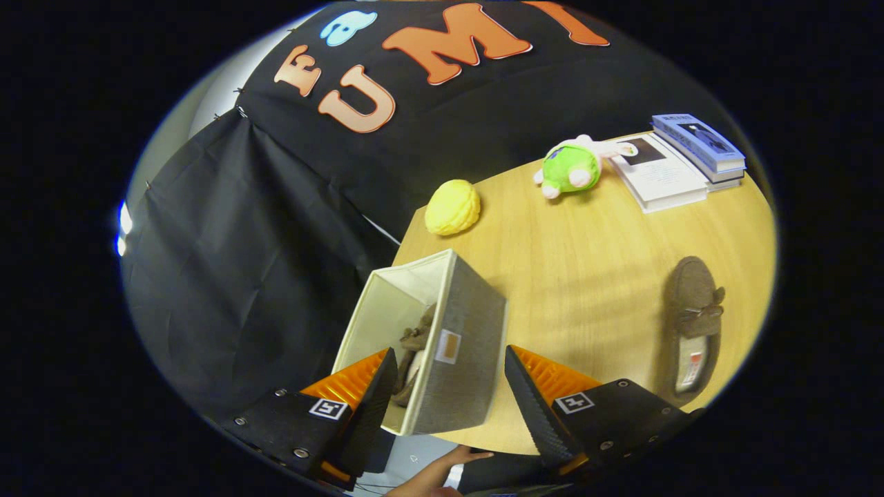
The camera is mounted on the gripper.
the green plush toy compared to the yellow ball, nearer: the green plush toy
the yellow ball est. width: 153 mm
the storage box depth value: 214 mm
the wooden table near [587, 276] distance from viewpoint: 316 mm
